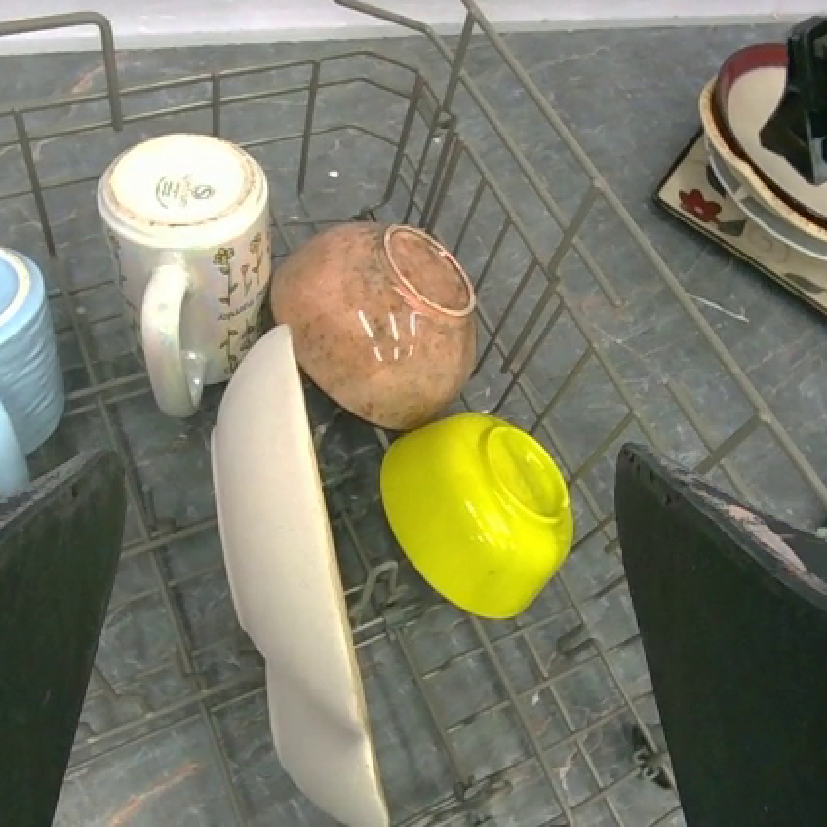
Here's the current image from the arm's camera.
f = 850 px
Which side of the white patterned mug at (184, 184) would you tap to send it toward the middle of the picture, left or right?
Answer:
left
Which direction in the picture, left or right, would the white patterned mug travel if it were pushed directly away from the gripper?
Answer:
left
